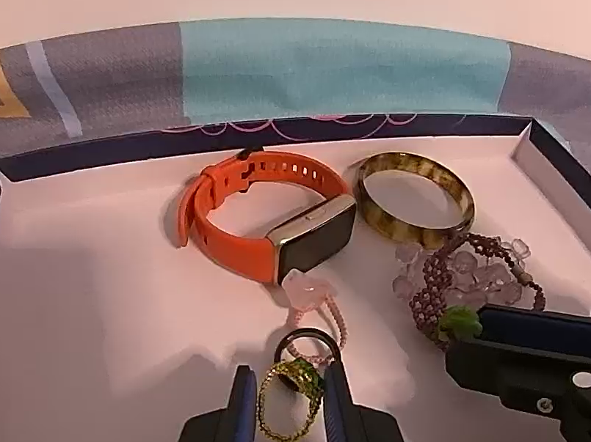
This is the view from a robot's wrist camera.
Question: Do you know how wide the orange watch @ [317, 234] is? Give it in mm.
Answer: 66 millimetres

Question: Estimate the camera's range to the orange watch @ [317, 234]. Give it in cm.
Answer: 16.6 centimetres

